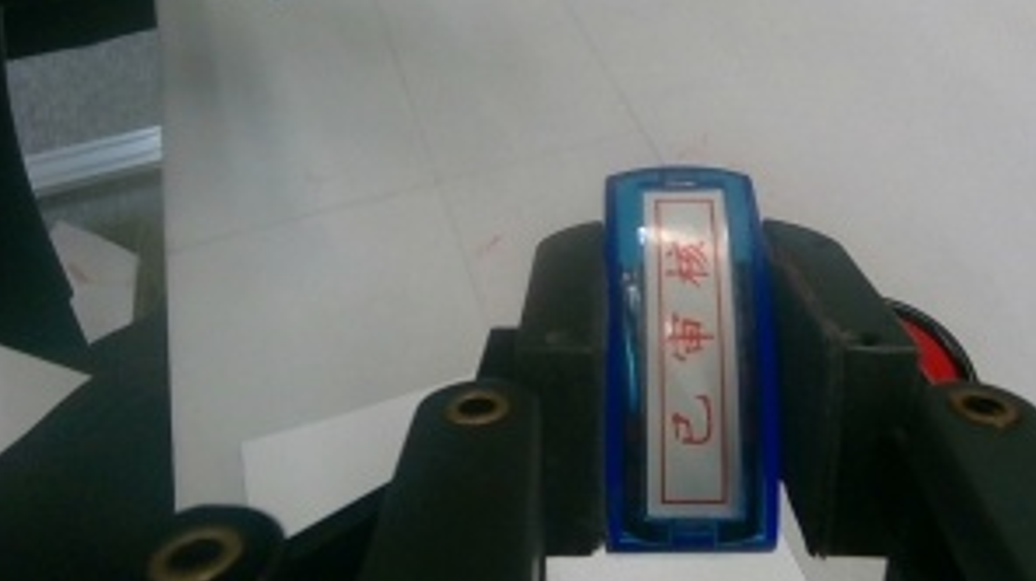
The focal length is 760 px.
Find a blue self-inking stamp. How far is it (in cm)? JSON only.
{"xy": [691, 358], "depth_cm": 8.5}
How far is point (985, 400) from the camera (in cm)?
7.2
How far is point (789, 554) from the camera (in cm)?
22.7
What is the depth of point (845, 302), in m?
0.08
